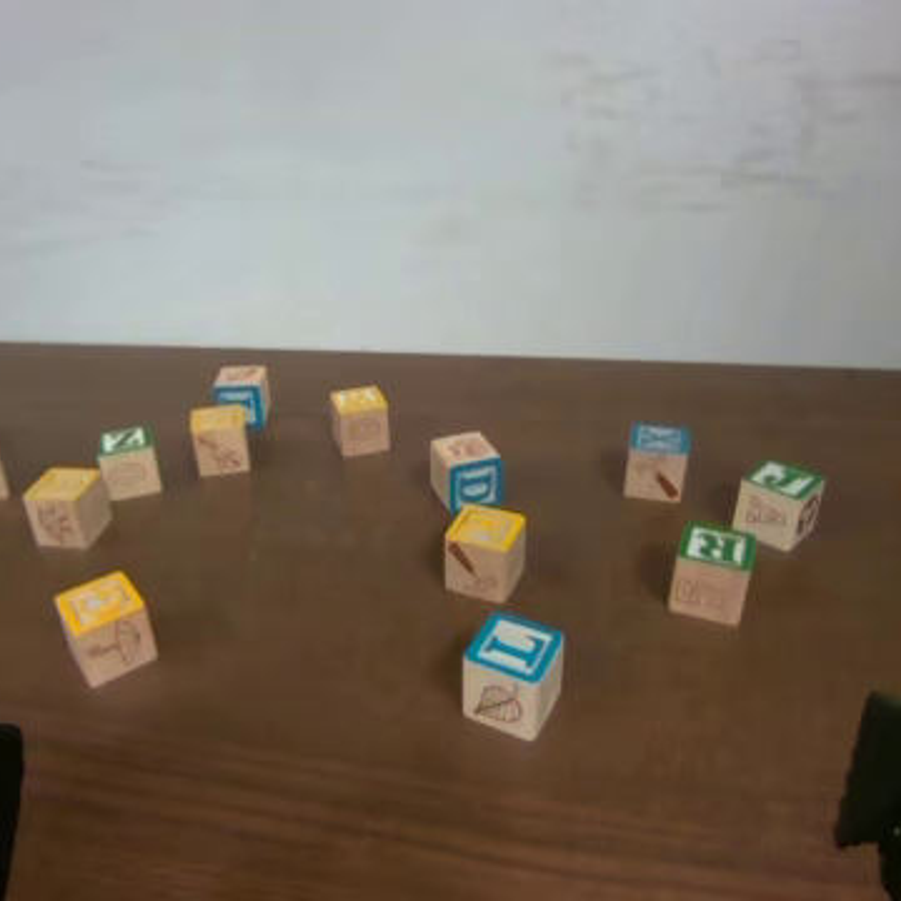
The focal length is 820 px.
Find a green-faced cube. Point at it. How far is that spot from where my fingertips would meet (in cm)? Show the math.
Where the fingertips would meet: pixel (391, 746), depth ≈ 9.5 cm
Green-faced cube: pixel (782, 489), depth ≈ 41.1 cm
Forward = object depth - fingertip depth = 41.1 - 9.5 = 31.6 cm
Right of the fingertips ≈ 19.8 cm
Down from the fingertips ≈ -1.4 cm
Total distance = √(forward² + right² + down²) = √(31.6² + 19.8² + (-1.4)²) = 37.3 cm
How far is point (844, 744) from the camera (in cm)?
8.9
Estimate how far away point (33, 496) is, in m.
0.43
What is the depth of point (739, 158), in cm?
54.6
